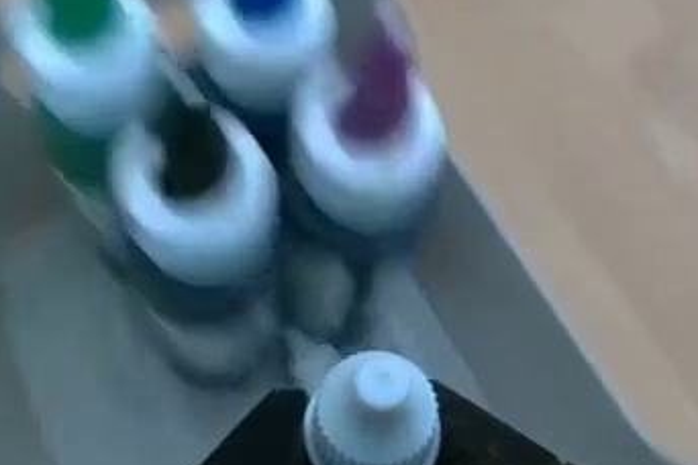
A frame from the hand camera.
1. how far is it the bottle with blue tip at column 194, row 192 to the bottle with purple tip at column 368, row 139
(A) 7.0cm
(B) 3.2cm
B
